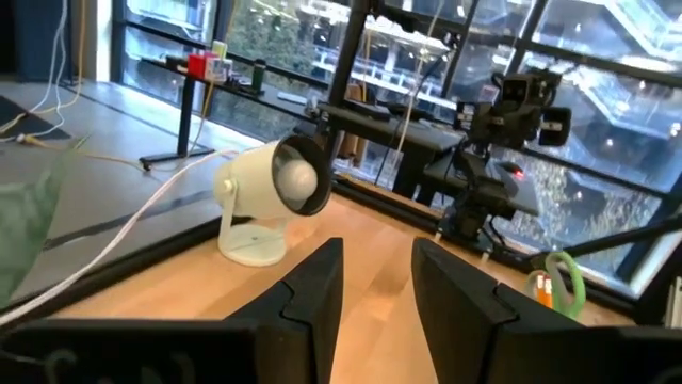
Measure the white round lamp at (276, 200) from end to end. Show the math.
Real size: about 14.9 cm
Opposite edges: (222, 206), (329, 196)
Size in the image = sqrt((329 - 222)^2 + (206 - 196)^2) = 107 px
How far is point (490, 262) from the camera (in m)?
0.734
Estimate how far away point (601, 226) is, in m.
2.720
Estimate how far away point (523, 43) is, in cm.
263.0
